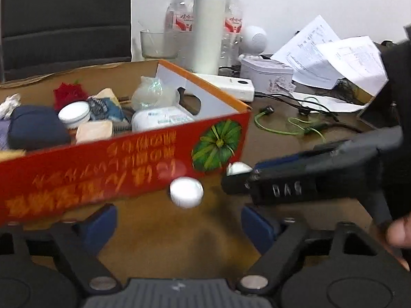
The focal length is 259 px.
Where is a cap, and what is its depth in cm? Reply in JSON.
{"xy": [186, 192], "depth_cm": 22.5}
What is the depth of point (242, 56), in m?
0.643
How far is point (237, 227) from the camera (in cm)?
20.5
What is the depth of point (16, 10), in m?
0.345
